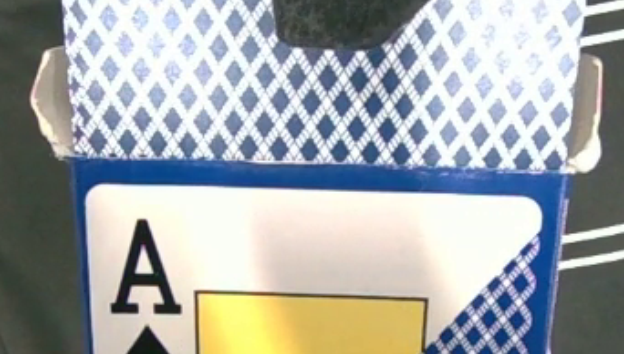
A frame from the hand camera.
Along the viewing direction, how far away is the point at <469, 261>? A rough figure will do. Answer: 0.10 metres.
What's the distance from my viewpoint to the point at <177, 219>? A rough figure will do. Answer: 0.10 metres.
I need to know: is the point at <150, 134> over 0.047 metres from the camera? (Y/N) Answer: Y.
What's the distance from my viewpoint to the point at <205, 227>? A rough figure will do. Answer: 0.10 metres.
